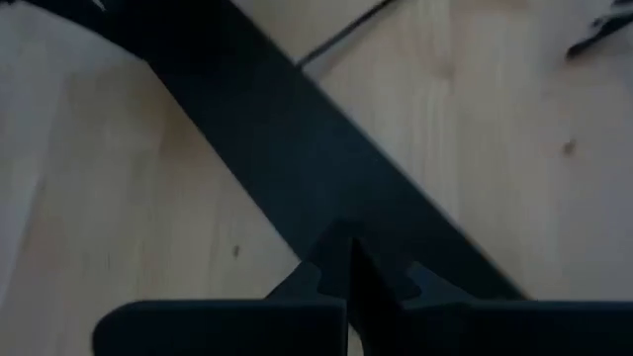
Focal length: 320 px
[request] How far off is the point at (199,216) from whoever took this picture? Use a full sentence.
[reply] In camera coordinates, the point at (199,216) has a depth of 18 cm.
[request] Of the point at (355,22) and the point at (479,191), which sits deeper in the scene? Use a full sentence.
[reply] Between the point at (355,22) and the point at (479,191), the one lying at greater depth is the point at (355,22).
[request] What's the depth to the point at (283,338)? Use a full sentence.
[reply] The point at (283,338) lies at roughly 3 cm from the camera.
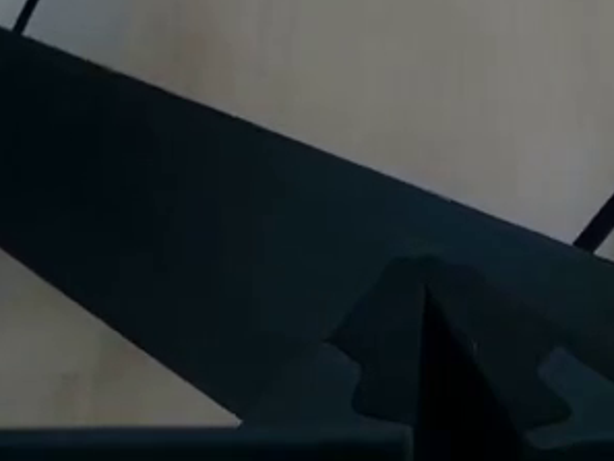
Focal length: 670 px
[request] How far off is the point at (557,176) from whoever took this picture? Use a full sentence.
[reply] In camera coordinates, the point at (557,176) has a depth of 14 cm.
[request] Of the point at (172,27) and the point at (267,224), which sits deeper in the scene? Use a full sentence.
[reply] Between the point at (172,27) and the point at (267,224), the one lying at greater depth is the point at (172,27).
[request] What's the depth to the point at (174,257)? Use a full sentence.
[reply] The point at (174,257) lies at roughly 14 cm from the camera.
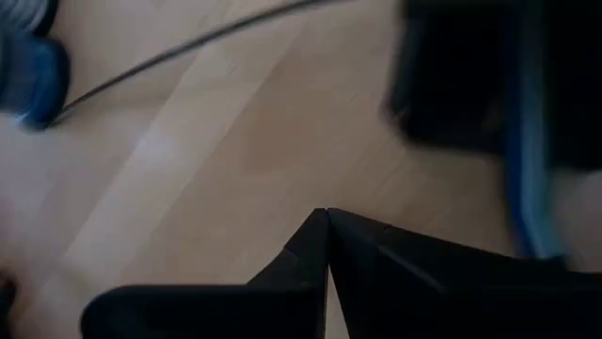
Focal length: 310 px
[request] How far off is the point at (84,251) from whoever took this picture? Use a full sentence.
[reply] In camera coordinates, the point at (84,251) has a depth of 18 cm.
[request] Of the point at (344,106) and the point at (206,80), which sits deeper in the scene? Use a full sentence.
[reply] Between the point at (344,106) and the point at (206,80), the one lying at greater depth is the point at (206,80).
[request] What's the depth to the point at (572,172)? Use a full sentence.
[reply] The point at (572,172) lies at roughly 9 cm from the camera.
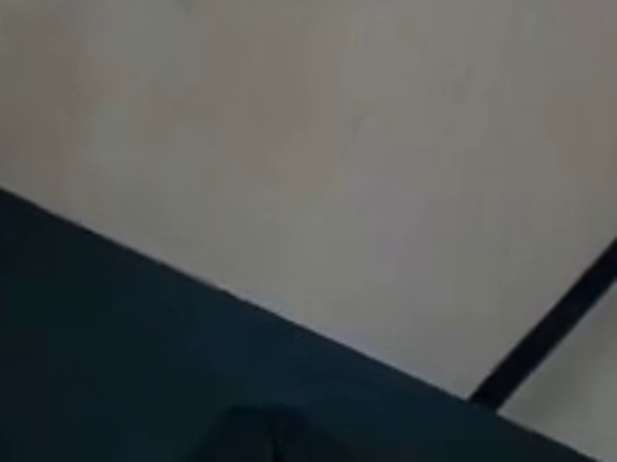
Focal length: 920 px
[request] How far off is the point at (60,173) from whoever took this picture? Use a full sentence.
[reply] In camera coordinates, the point at (60,173) has a depth of 19 cm.
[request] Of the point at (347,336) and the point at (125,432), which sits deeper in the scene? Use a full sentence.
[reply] Between the point at (347,336) and the point at (125,432), the one lying at greater depth is the point at (347,336).
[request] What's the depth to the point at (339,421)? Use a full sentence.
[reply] The point at (339,421) lies at roughly 12 cm from the camera.
